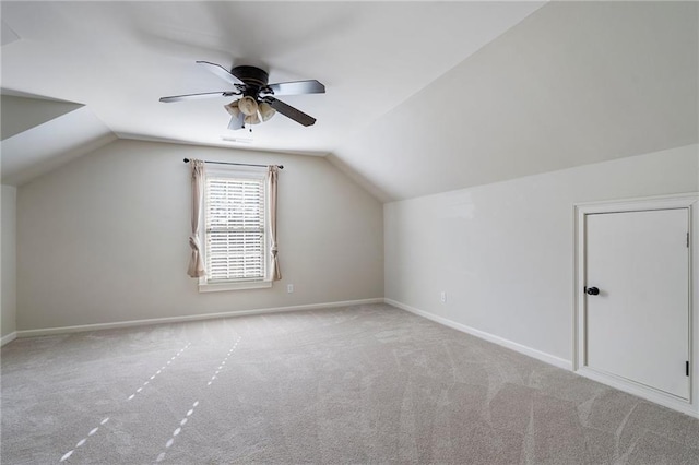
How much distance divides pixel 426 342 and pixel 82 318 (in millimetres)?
4546

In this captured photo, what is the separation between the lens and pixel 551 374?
3.12 m

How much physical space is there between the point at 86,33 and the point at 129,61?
0.38 meters

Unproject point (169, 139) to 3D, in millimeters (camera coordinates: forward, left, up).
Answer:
(4801, 2546, 1323)

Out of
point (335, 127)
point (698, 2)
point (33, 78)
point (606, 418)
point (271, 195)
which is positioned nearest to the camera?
point (698, 2)

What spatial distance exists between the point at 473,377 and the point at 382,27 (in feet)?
9.63

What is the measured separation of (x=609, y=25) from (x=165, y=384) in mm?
4207

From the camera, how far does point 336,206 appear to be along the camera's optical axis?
6.02m

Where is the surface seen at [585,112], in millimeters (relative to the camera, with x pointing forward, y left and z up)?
(2660, -1857, 939)

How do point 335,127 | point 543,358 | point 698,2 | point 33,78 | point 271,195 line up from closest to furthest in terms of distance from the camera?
point 698,2
point 33,78
point 543,358
point 335,127
point 271,195

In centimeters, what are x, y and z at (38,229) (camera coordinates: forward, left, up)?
(436, 400, 4)

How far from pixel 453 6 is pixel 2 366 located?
5072mm

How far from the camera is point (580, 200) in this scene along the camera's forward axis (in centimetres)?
315

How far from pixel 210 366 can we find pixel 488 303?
322cm

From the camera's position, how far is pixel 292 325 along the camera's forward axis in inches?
190

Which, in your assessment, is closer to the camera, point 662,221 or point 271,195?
point 662,221

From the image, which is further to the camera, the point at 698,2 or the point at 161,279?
the point at 161,279

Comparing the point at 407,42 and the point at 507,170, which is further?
the point at 507,170

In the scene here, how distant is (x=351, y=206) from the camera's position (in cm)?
613

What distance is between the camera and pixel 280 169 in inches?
221

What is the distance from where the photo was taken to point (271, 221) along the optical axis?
5.48 meters

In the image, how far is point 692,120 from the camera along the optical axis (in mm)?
2279

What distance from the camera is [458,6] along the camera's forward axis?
6.59 feet
